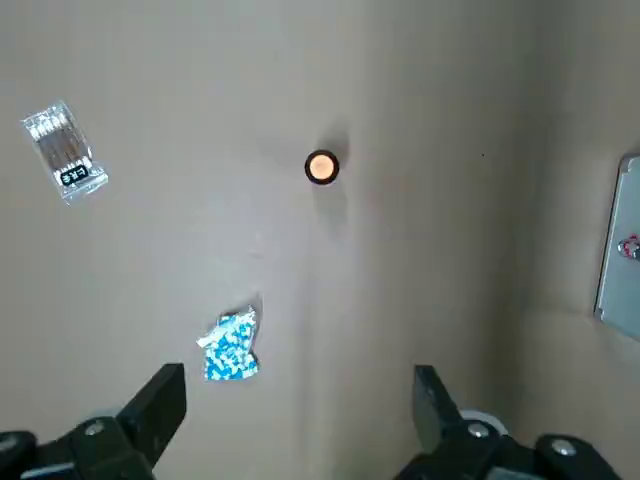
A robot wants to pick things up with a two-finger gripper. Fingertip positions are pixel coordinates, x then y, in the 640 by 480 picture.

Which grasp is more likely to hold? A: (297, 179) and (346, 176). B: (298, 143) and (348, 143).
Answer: A

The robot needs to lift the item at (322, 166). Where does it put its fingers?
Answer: [[297, 167], [345, 166]]

